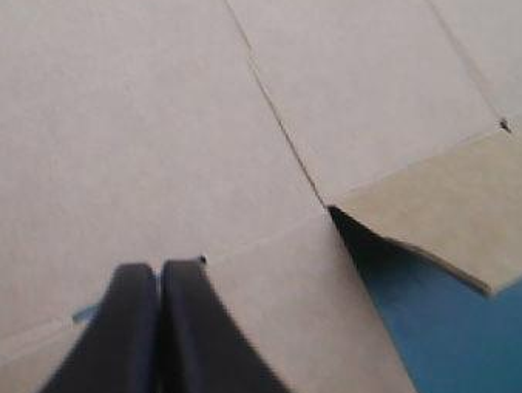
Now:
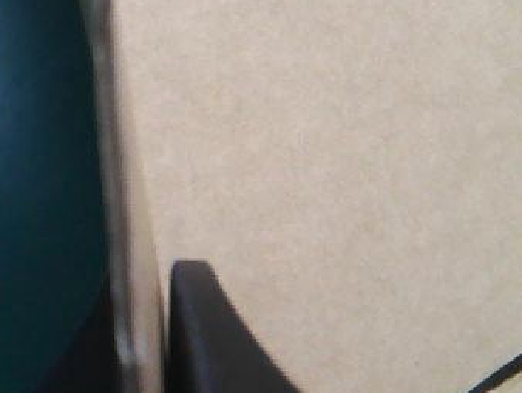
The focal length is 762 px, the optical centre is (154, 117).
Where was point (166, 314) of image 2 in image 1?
on the gripper
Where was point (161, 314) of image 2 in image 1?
on the gripper
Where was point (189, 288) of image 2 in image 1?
on the gripper
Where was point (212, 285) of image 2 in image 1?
on the gripper
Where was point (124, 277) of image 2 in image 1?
on the gripper
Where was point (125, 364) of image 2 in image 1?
on the gripper
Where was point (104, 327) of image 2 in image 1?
on the gripper
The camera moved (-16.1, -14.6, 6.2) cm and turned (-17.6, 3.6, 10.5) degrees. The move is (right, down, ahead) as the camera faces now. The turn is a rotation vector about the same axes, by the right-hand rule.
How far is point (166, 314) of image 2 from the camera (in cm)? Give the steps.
In image 1: it moves with the camera, so can't triangulate
Estimated depth: about 10.8 cm
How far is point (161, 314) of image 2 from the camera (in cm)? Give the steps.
In image 1: it moves with the camera, so can't triangulate
Estimated depth: about 10.7 cm
